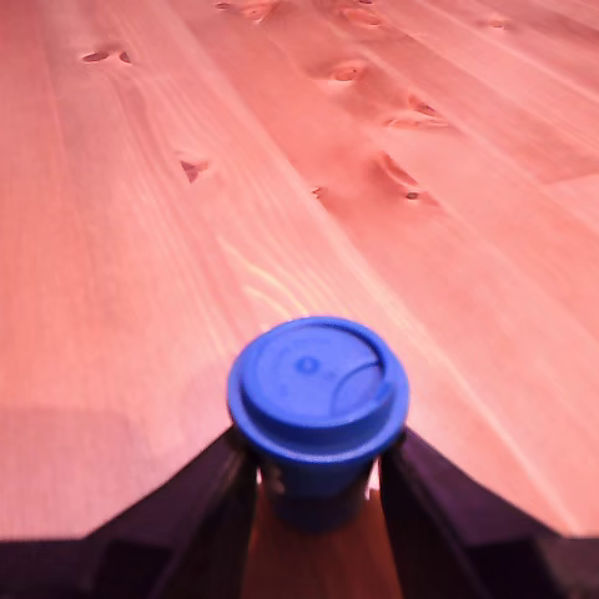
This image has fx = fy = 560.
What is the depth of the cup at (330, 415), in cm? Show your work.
Physical span ≈ 3.2 cm
Edge pixels: (254, 450), (407, 381)
Apparent span = sqrt((407 - 254)^2 + (450 - 381)^2) = 168 px
Distance from the camera = focal length * physical span / apparent span = 560 * 3.2 / 168 = 10.7 cm
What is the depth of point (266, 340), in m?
0.11
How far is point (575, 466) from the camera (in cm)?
14.5
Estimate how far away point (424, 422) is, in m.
0.15
